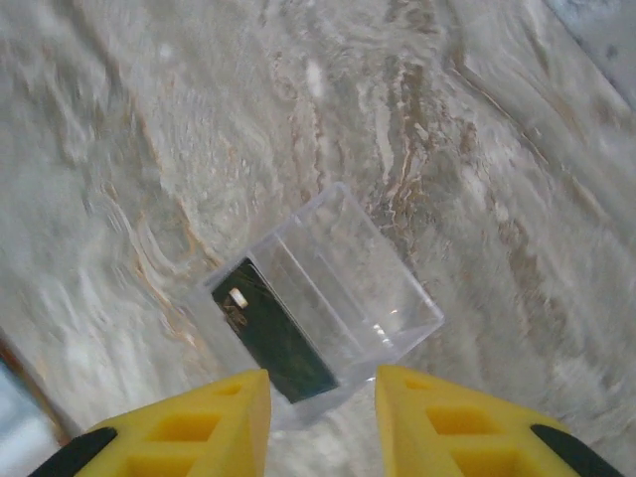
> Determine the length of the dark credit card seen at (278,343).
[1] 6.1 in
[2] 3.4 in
[2]
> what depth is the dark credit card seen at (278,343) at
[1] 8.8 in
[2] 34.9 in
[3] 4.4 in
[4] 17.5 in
[1]
